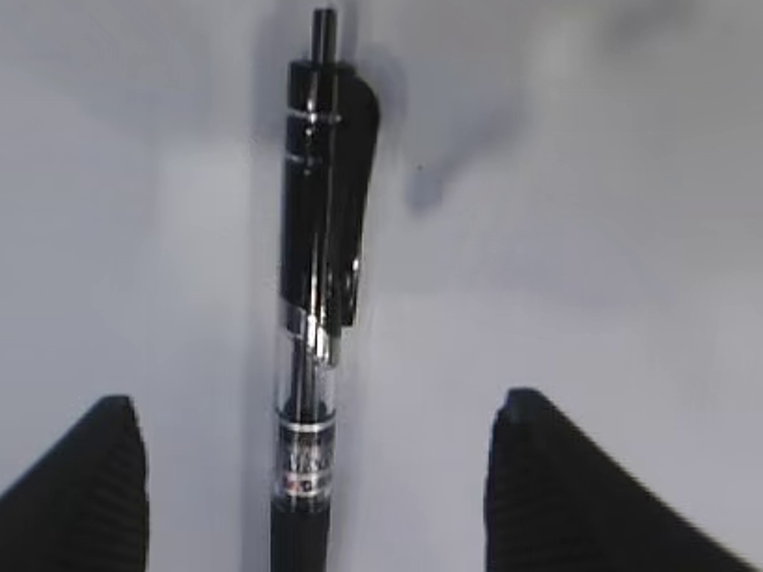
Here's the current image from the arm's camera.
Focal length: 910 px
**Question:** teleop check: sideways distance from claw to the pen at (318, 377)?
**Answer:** Right 0.002 meters.

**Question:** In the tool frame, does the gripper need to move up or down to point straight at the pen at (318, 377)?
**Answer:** Down.

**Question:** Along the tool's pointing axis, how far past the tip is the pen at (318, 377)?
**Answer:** 0.042 meters.

